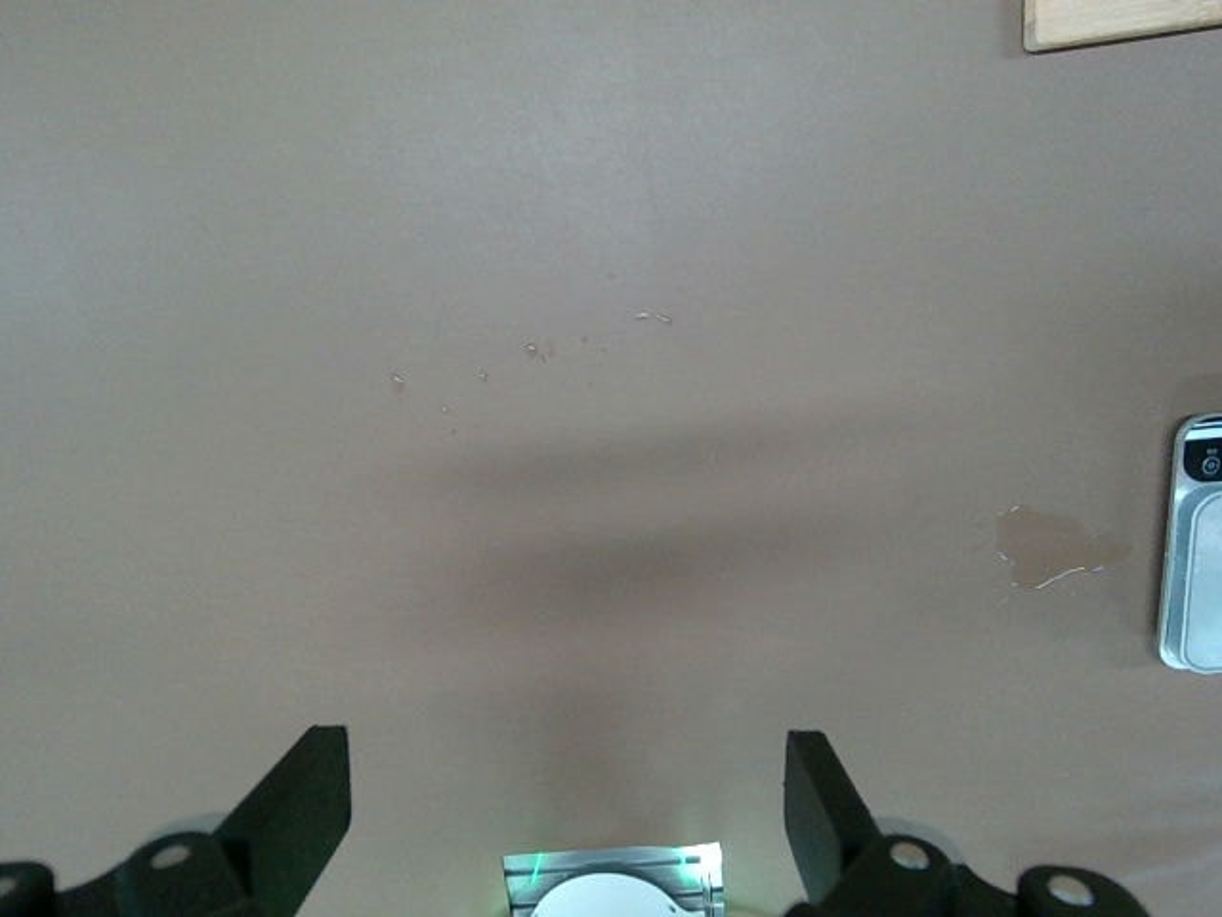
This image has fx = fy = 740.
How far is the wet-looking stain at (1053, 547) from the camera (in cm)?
56.9
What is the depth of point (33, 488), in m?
0.575
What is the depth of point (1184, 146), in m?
0.493
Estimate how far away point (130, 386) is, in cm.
55.2
